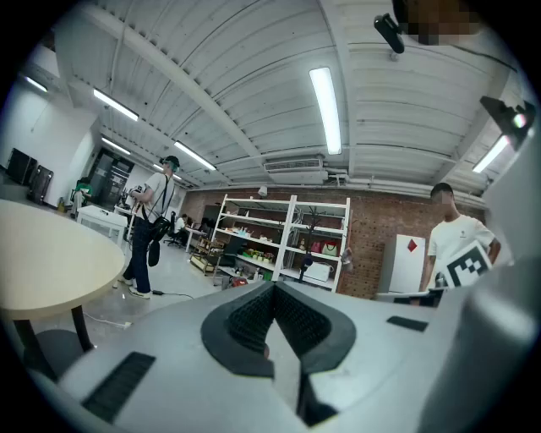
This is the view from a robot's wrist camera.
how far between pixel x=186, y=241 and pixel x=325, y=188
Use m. About 4.98 m.
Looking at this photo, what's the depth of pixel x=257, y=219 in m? About 2.72 m.
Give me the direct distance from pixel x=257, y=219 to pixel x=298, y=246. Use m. About 1.08 m.
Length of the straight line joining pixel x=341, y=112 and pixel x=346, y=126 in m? About 0.27 m.
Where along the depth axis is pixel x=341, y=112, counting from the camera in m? About 1.39 m.
